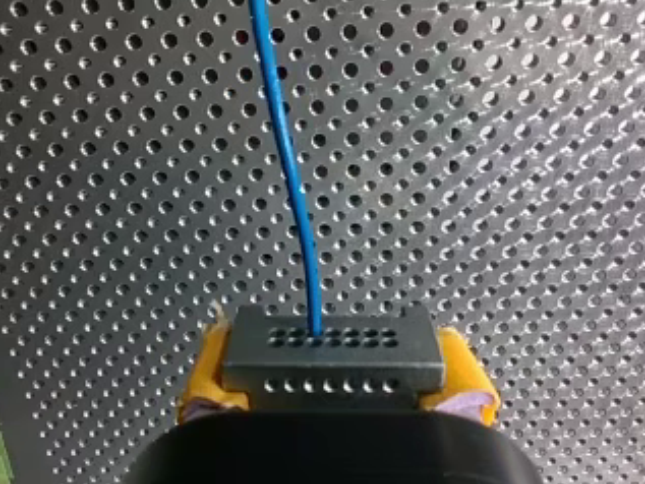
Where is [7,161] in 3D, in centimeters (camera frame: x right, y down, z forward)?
(-19.4, -4.9, 38.1)

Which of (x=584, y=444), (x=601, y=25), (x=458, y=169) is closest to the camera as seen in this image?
(x=601, y=25)

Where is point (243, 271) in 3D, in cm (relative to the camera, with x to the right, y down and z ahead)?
(-5.4, 2.0, 41.2)

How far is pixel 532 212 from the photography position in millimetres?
388

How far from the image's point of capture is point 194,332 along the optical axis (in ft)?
1.431

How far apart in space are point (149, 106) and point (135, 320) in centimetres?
15.5

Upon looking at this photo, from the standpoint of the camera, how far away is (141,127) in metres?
0.369

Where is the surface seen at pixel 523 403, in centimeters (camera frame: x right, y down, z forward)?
(15.2, 12.2, 46.0)

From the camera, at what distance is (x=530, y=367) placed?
444mm

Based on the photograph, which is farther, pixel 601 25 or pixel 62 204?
pixel 62 204

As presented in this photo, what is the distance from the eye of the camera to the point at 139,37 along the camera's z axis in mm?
347

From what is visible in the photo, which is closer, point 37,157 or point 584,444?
point 37,157

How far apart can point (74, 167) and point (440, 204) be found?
22.9 cm

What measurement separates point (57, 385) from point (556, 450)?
388 mm

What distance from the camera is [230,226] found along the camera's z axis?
0.397m

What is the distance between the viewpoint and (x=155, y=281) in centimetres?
41.8

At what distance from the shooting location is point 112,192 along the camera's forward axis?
388 mm

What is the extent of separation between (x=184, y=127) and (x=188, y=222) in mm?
63

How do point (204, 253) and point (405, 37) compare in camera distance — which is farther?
point (204, 253)

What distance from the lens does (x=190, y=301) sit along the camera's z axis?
1.393ft

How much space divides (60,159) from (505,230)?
282 millimetres

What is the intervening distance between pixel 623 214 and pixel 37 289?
0.390 m

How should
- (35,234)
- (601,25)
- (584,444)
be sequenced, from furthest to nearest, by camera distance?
(584,444) → (35,234) → (601,25)
